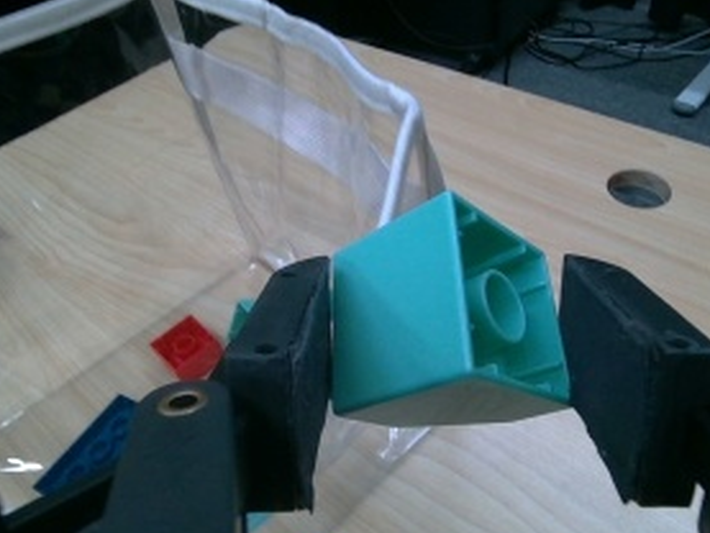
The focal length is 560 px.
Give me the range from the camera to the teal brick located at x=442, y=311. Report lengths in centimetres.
8.0

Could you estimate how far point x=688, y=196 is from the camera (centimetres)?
41.7

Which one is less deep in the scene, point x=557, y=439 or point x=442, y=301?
point x=442, y=301

